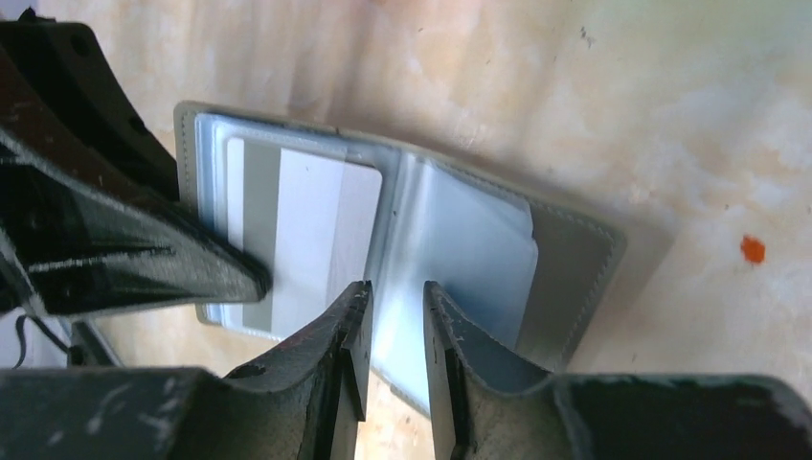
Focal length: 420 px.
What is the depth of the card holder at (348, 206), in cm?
14.7
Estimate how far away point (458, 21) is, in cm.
14.7
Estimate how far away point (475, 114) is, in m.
0.147
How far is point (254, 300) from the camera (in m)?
0.163
